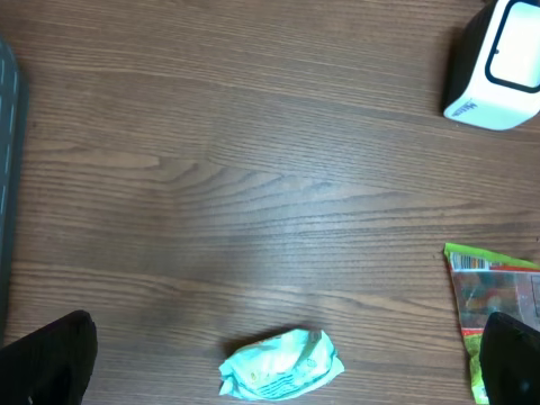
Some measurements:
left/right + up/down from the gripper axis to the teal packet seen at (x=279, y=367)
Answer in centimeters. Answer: Left 0.3 centimeters, down 22.1 centimeters
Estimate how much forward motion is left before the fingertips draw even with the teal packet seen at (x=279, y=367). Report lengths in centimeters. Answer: 17.3 centimeters
